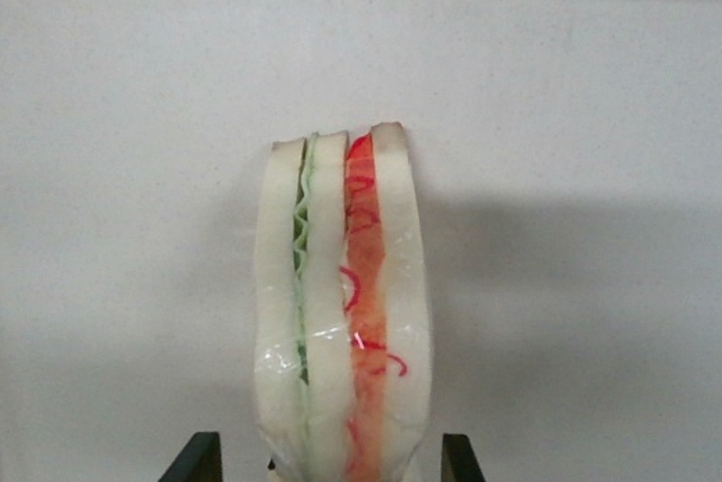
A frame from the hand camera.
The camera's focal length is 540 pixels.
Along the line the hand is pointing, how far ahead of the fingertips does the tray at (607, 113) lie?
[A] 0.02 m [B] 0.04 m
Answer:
B
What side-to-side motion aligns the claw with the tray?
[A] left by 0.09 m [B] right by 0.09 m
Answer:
B
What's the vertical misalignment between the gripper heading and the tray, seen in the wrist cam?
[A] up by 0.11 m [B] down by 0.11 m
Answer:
A
